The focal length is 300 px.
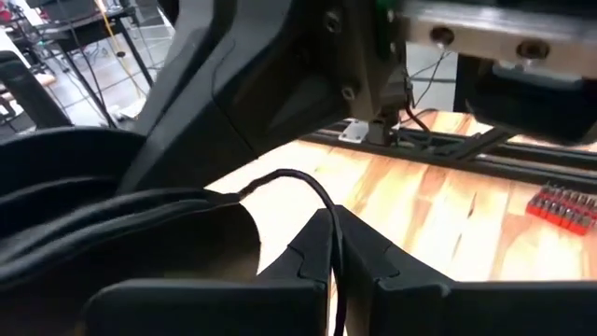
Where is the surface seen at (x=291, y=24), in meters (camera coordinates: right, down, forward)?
(-0.002, -0.036, 0.073)

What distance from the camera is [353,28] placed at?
7.4 cm

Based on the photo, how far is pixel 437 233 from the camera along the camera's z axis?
41.2 centimetres

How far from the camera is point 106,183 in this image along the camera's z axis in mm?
73

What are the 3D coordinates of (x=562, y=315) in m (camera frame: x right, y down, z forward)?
(0.031, 0.017, 0.035)

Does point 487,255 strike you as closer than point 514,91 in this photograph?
No

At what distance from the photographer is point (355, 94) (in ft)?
0.312

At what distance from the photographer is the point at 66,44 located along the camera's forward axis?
224.0 centimetres

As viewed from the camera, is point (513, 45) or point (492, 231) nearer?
point (513, 45)

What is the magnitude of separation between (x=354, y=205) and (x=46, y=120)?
5.776ft

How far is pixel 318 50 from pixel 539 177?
0.487 m

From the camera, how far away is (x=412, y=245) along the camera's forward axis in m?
0.407

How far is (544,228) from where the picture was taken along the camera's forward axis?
1.257ft

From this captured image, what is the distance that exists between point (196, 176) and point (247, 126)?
0.79 inches

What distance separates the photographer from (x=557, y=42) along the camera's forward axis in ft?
0.203

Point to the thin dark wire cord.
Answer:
(312,181)

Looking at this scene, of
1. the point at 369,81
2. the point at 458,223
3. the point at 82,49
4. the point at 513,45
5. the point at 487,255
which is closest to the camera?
the point at 513,45
